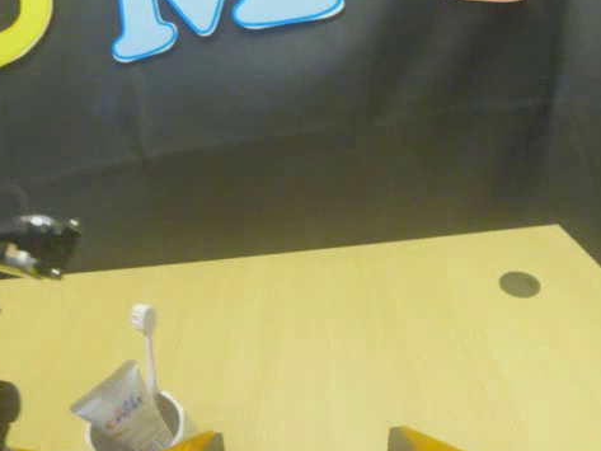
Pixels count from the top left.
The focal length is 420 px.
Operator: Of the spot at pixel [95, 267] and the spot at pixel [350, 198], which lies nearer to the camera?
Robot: the spot at pixel [350, 198]
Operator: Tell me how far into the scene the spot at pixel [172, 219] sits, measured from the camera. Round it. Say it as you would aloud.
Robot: twenty-seven inches
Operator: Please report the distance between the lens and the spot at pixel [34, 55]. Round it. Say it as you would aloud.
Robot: twenty-two inches
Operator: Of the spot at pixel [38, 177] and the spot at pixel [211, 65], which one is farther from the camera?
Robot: the spot at pixel [38, 177]
